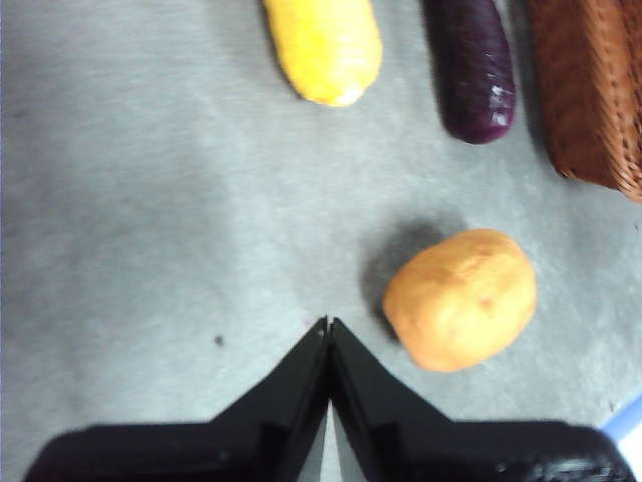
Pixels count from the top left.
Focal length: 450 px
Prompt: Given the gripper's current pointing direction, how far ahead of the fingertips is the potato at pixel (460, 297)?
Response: 66 millimeters from the fingertips.

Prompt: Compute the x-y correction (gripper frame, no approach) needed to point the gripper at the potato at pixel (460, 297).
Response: Shift 59 millimeters right and 22 millimeters down.

